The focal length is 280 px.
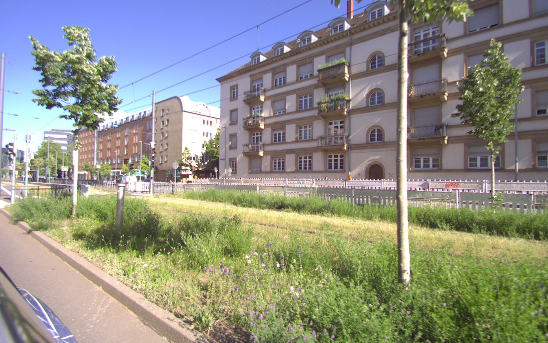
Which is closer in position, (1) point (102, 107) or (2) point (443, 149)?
(1) point (102, 107)

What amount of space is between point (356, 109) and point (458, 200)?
16.0 meters

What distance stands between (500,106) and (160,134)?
2655 inches

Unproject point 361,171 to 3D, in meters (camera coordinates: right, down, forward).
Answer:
(8.19, 0.12, 25.35)

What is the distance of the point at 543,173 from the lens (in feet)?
57.4

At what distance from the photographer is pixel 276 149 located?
106 feet

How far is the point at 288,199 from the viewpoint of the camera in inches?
554

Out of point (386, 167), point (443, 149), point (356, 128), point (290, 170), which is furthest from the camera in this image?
point (290, 170)

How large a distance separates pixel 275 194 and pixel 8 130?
1947 cm

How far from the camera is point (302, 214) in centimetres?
1207

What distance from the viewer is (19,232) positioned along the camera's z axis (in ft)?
24.1

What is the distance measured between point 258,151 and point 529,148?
24.3 metres

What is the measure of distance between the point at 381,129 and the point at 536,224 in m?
17.2

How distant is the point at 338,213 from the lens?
39.0 ft

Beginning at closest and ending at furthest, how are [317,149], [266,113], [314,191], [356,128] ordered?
[314,191]
[356,128]
[317,149]
[266,113]

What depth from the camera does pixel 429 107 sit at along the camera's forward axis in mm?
22070

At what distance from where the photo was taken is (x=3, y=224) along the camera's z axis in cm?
864

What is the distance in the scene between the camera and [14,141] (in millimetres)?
15081

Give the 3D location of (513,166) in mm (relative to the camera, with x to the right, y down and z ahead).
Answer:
(15800, -229, 18438)

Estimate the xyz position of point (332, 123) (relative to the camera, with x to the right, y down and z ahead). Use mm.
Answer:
(6154, -4442, 27714)

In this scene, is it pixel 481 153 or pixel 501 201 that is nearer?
pixel 501 201

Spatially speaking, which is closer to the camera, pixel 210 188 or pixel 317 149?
pixel 210 188

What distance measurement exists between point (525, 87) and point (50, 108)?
51.0 ft
